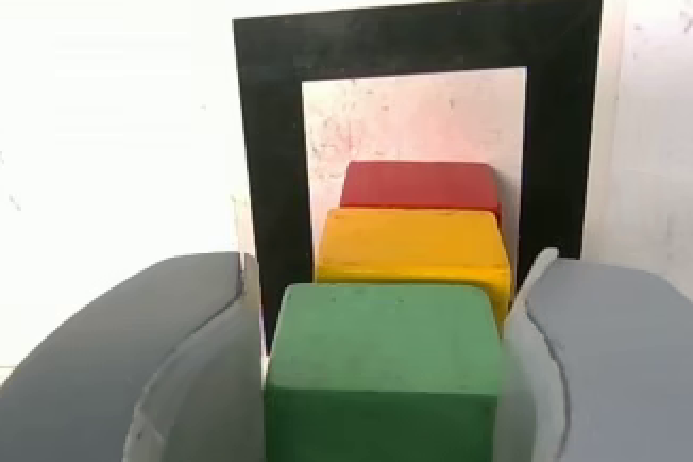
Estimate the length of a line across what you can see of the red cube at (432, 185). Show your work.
Physical size ≈ 4.0 cm
Opposite edges: (345, 177), (495, 192)
Size in pixels = √((495 − 345)² + (192 − 177)²) = 151 px
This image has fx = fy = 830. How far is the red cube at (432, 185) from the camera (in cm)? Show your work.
Depth = focal length × physical size / size in pixels = 830 × 4.0 / 151 = 22.0 cm
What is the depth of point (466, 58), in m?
0.225
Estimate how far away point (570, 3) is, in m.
0.215
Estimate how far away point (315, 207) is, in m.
0.252
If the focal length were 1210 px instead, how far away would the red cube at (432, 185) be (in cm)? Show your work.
Depth = focal length × physical size / size in pixels = 1210 × 4.0 / 151 = 32.1 cm
